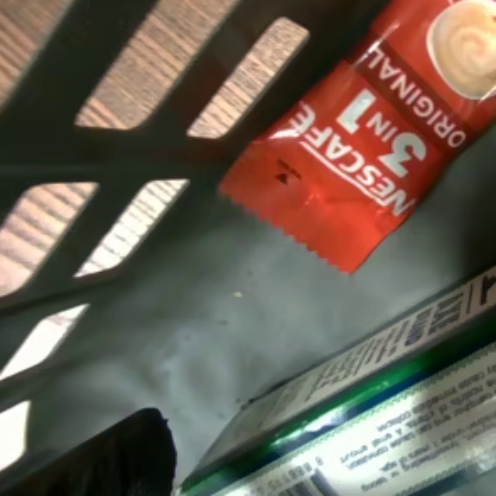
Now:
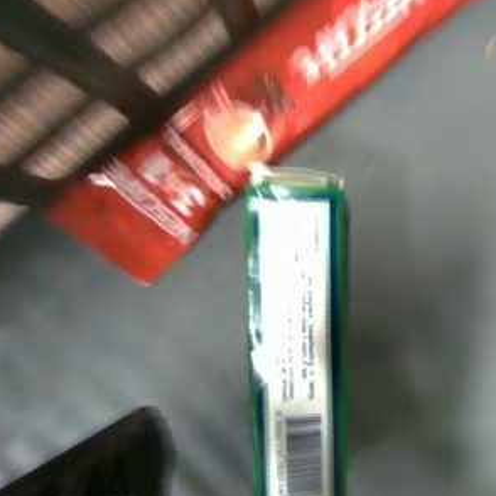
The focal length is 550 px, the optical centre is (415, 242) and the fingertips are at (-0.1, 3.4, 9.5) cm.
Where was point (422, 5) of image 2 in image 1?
out of view
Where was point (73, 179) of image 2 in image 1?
[246, 135]
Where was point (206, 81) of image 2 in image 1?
out of view
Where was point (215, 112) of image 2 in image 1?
[438, 8]
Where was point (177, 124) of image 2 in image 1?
[383, 34]
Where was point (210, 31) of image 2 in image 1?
out of view
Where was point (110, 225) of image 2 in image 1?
[298, 194]
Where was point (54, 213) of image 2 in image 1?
[227, 182]
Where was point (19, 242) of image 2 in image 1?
[188, 225]
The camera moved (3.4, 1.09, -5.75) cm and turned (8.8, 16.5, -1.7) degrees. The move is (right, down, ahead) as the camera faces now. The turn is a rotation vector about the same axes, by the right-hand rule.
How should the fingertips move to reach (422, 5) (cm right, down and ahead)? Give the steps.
Match in image 1: out of view, so can't triangulate
Estimated depth ≈ 16.9 cm
Right of the camera = (x - centre x) · depth / focal length = (422 - 415) · 16.9 / 550 = 0.2 cm
Down from the camera = (y - centre y) · depth / focal length = (5 - 242) · 16.9 / 550 = -7.3 cm
From the fingertips = (right, down, depth) - fingertips = (0.2, -7.3, 16.9) - (-0.1, 3.4, 9.5) = (0.3, -10.7, 7.4) cm
Would the fingertips close on that exact spot? no
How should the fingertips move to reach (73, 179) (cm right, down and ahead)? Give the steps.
Match in image 1: (246, 135)
Lens distortion: small
With the camera's turn undone = (246, 135) rotated by (-8.8, -16.5, 1.7) degrees = (58, 204)
Shift in y = 204 - 179 = 25 px
Pixels from centre = 204 - 242 = -38 px
Depth = (focal length · move down - pixels from centre · move ahead) / shift = (550 · 1.09 - (-38) · (-5.75)) / 25 = (599.5 - 218.5) / 25 = 381 / 25 = 15.2 cm
Right of the camera = (x - centre x) · depth / focal length = (73 - 415) · 15.2 / 550 = -9.5 cm
Down from the camera = (y - centre y) · depth / focal length = (179 - 242) · 15.2 / 550 = -1.7 cm
From the fingertips = (right, down, depth) - fingertips = (-9.5, -1.7, 15.2) - (-0.1, 3.4, 9.5) = (-9.4, -5.1, 5.7) cm
Would the fingertips close on that exact spot? no
